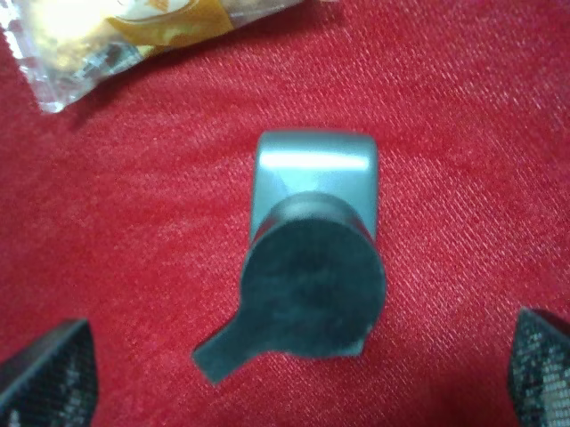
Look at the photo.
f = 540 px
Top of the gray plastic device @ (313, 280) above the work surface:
14 cm.
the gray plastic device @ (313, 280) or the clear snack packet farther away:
The clear snack packet.
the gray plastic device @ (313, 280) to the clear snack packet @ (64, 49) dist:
16 cm.
